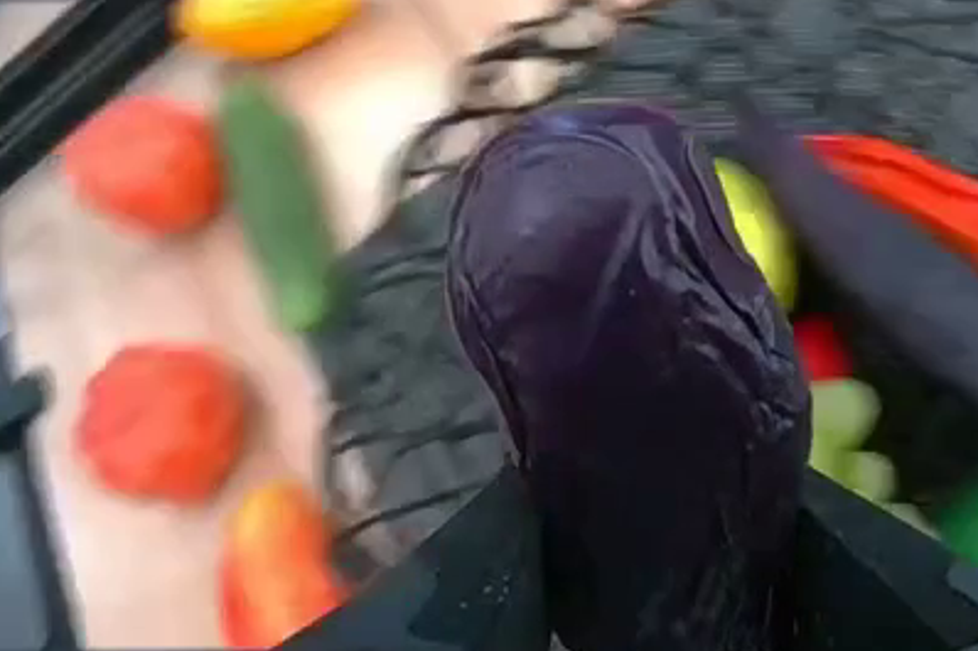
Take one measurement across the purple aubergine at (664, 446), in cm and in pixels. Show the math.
Actual span ~ 3.2 cm
Edges: (531, 490), (807, 400)
Span in pixels = sqrt((807 - 531)**2 + (490 - 400)**2) = 290 px
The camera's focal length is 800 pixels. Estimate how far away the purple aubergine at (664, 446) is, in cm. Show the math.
Depth = focal length * actual span / span in pixels = 800 * 3.2 / 290 = 8.8 cm
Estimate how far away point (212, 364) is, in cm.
39.2
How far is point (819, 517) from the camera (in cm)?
8.5
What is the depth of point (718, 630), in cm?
9.6
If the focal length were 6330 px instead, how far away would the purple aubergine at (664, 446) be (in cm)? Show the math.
Depth = focal length * actual span / span in pixels = 6330 * 3.2 / 290 = 69.8 cm
